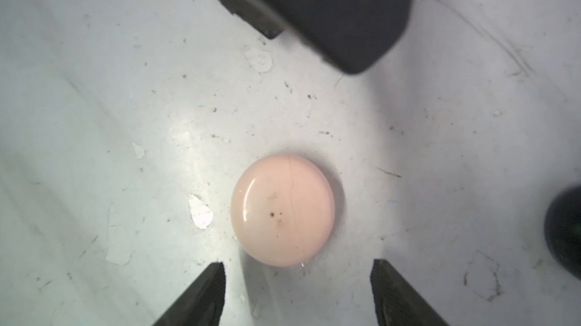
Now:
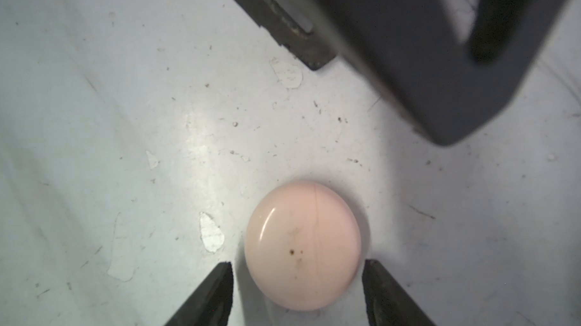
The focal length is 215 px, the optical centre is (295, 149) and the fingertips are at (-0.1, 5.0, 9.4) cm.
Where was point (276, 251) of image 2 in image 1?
[258, 216]
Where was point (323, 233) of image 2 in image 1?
[298, 194]
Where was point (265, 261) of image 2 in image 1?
[249, 226]
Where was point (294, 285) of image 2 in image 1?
[276, 243]
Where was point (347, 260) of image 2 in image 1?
[322, 216]
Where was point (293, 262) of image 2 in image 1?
[274, 223]
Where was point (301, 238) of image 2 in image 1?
[279, 201]
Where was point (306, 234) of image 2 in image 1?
[284, 197]
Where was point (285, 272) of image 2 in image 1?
[267, 233]
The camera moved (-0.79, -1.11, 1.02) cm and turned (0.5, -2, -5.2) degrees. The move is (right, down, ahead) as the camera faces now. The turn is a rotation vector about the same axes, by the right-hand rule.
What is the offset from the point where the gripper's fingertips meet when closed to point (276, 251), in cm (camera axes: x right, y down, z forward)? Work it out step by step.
Same point in image 1: (258, 216)
Lens distortion: small
With the camera's turn undone = (258, 216) rotated by (-0.5, 2, 5.2) degrees = (260, 214)
Shift in y = 214 - 251 = -37 px
Pixels from centre = 214 - 149 = 65 px
Depth = (focal length * move down - pixels from centre * move ahead) / shift = (215 * (-1.11) - 65 * 1.02) / (-37) = (-238.65 - 66.3) / (-37) = -304.95 / (-37) = 8.2 cm
Right of the camera: about -0.7 cm
Down from the camera: about 3.7 cm
From the fingertips = (right, down, depth) - fingertips = (-0.7, 3.7, 8.2) - (-0.1, 5.0, 9.4) = (-0.6, -1.3, -1.2) cm
Between the fingers? maybe
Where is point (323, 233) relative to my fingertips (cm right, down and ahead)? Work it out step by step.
Same point in image 1: (298, 194)
Lens distortion: small
With the camera's turn undone = (298, 194) rotated by (-0.5, 2, 5.2) degrees = (301, 196)
Shift in y = 196 - 233 = -37 px
Pixels from centre = 196 - 149 = 47 px
Depth = (focal length * move down - pixels from centre * move ahead) / shift = (215 * (-1.11) - 47 * 1.02) / (-37) = (-238.65 - 47.94) / (-37) = -286.59 / (-37) = 7.7 cm
Right of the camera: about 1.0 cm
Down from the camera: about 2.8 cm
From the fingertips = (right, down, depth) - fingertips = (1.0, 2.8, 7.7) - (-0.1, 5.0, 9.4) = (1.1, -2.2, -1.7) cm
Between the fingers? no
